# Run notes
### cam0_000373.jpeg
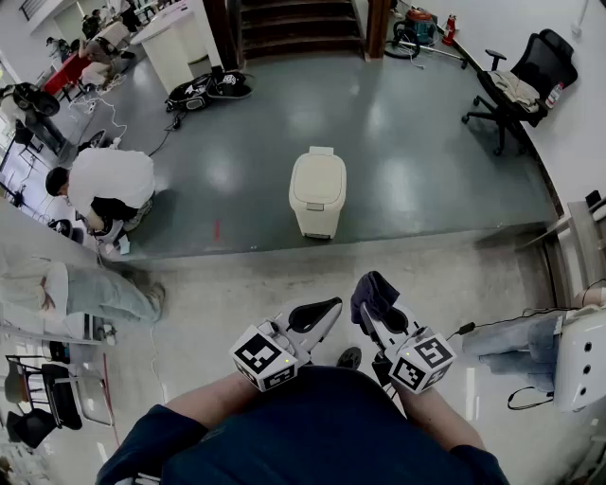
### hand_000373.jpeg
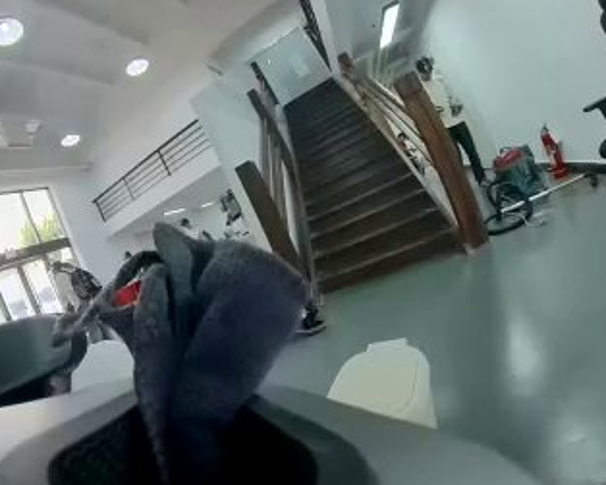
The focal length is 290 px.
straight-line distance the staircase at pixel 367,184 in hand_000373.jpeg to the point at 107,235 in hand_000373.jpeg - 25.8 feet
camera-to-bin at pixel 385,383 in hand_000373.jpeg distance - 2.2 feet
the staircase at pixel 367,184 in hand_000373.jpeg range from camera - 10.4 feet
